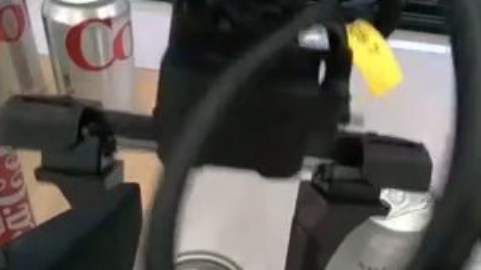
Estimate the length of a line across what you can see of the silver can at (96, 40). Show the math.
Actual span ~ 6.0 cm
Endpoints: (48, 45), (132, 38)
Span in pixels = sqrt((132 - 48)**2 + (45 - 38)**2) = 84 px
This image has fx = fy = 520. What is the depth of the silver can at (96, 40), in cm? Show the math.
Distance from the camera = focal length * actual span / span in pixels = 520 * 6.0 / 84 = 37.1 cm
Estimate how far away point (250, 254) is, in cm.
40.2
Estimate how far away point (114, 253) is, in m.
0.09
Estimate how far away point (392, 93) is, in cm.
58.5
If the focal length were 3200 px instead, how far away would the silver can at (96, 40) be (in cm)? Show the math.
Distance from the camera = focal length * actual span / span in pixels = 3200 * 6.0 / 84 = 228.6 cm
